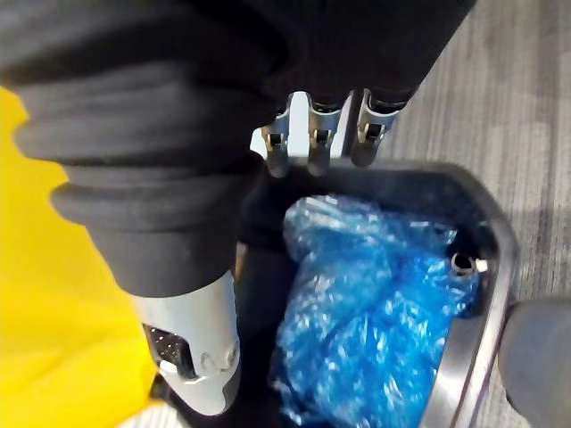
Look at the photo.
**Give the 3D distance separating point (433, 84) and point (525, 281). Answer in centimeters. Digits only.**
49.3

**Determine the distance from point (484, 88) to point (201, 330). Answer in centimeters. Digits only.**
78.6

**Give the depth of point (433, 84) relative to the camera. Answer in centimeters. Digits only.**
66.6

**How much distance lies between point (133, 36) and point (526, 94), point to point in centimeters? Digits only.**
77.3

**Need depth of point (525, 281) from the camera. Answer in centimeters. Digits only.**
47.5

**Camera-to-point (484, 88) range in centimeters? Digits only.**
59.3

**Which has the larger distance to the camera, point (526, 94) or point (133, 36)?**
point (526, 94)

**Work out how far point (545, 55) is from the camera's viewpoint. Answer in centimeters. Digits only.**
53.4

